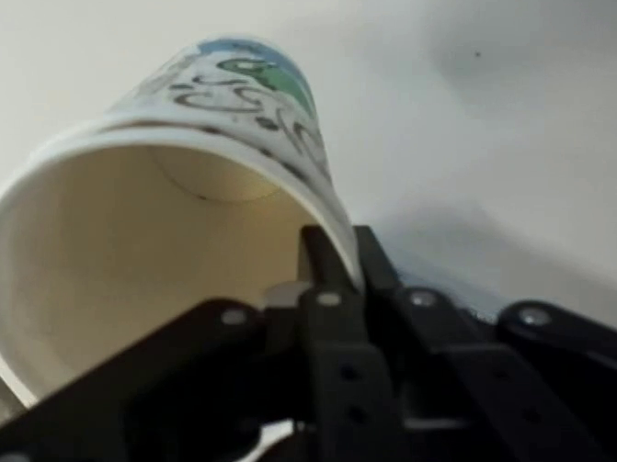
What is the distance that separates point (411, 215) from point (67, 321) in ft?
0.603

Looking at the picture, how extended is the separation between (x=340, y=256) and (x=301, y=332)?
0.109 feet

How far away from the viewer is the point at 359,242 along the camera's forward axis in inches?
6.34

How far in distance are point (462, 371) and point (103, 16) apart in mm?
272

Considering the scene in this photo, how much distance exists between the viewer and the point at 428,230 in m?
0.324

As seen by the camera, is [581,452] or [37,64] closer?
[581,452]

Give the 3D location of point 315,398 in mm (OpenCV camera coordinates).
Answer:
(1, 23, 95)

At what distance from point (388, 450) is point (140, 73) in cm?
27.7

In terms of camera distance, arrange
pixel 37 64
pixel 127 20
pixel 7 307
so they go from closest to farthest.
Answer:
pixel 7 307, pixel 127 20, pixel 37 64

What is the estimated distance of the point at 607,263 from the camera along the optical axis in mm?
309

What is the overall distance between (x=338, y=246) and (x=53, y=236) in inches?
3.29

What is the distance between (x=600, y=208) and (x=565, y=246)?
0.022 metres

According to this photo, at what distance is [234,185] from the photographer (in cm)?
24.1

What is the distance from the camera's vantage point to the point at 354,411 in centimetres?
9.2

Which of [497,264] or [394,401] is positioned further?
[497,264]

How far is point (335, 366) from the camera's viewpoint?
102 mm

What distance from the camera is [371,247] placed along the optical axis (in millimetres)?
159

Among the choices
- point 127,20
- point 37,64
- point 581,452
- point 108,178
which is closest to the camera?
point 581,452

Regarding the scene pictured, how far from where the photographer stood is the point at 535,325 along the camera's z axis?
125 mm

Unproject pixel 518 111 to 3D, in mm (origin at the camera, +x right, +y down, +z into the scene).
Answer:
(84, -49, 289)

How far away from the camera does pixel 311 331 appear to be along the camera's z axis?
4.66 inches

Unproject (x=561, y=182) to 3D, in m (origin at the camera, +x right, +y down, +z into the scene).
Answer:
(0.103, -0.021, 0.298)

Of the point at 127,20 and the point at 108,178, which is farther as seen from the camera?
the point at 127,20
